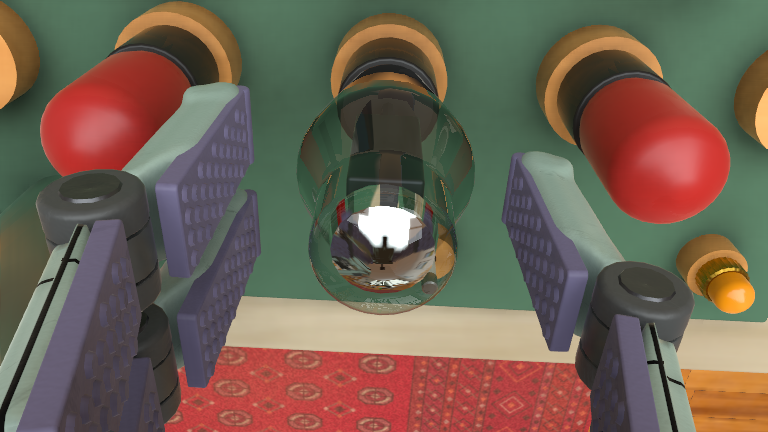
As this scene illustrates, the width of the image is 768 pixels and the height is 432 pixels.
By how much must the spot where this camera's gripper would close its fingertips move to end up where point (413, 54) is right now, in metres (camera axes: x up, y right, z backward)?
(0.050, 0.010, -0.059)

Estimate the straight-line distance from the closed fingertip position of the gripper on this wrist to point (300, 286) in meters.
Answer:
0.15

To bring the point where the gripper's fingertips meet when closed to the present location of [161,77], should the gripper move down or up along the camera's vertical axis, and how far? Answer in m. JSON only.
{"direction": "up", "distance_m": 0.038}

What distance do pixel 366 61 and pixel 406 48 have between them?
18 millimetres

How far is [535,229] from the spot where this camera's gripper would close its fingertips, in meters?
0.03

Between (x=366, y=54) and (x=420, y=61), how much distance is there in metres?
0.02

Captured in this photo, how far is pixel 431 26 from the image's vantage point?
0.711 ft

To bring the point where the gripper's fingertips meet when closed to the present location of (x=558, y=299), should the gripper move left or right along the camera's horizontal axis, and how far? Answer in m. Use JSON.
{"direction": "right", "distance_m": 0.031}

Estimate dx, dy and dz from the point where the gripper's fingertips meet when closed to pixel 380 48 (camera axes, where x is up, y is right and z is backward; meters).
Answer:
(0.052, 0.000, -0.059)

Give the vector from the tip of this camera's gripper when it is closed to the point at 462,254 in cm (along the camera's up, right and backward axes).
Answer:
(-1.7, 3.5, -13.3)

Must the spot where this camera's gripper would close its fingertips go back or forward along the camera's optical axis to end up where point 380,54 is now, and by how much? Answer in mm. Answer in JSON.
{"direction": "forward", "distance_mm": 53}

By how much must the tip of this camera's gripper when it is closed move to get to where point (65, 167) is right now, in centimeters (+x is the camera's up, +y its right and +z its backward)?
(1.2, -7.9, -2.1)

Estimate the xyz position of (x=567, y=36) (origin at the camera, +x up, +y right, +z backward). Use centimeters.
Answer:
(6.3, 6.4, -21.6)

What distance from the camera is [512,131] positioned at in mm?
236

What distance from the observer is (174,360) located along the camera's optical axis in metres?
0.11

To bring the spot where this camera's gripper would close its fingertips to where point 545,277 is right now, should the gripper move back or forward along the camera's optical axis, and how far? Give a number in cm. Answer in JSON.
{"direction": "back", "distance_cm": 1.8}

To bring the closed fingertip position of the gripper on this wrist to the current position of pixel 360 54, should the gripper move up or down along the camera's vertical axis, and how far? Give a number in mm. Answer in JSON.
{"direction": "up", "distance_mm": 51}

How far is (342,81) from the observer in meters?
0.19

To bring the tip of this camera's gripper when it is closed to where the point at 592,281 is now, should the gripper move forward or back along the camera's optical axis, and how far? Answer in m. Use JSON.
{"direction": "back", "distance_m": 0.024}
